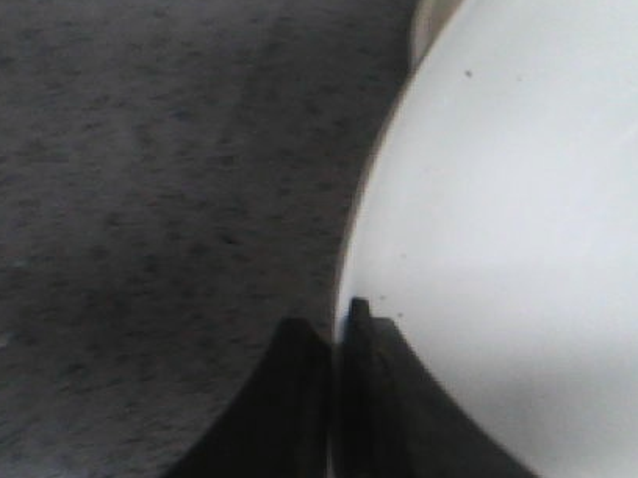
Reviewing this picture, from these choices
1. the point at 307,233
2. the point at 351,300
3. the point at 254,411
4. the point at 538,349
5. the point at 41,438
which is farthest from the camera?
the point at 307,233

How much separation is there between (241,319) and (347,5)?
0.360 ft

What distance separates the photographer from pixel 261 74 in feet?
0.805

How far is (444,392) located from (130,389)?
5.96 inches

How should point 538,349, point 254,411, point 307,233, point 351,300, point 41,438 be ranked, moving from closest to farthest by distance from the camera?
point 254,411
point 351,300
point 538,349
point 41,438
point 307,233

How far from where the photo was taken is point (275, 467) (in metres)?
0.079

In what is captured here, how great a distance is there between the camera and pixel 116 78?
23.6cm

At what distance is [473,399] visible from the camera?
0.153 m

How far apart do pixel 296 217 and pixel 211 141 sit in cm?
3.6

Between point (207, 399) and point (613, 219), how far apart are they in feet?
0.429

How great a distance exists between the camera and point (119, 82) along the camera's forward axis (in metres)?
0.236

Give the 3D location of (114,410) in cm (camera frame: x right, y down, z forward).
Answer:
(-5.9, 4.9, 22.6)

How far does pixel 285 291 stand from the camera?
24.0cm

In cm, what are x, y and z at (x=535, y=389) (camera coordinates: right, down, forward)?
(4.4, 3.1, 15.8)

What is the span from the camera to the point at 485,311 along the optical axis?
15.1 centimetres

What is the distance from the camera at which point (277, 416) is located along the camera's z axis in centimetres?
9.0

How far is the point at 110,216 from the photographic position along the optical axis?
0.758 feet

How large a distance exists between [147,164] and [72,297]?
0.045 metres

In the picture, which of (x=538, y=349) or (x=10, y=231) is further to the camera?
(x=10, y=231)

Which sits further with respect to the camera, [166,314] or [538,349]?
[166,314]

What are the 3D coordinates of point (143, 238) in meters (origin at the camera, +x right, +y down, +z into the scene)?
(-0.053, 0.000, 0.232)

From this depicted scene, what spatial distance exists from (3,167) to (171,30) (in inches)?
2.58

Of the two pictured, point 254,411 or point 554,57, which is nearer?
point 254,411
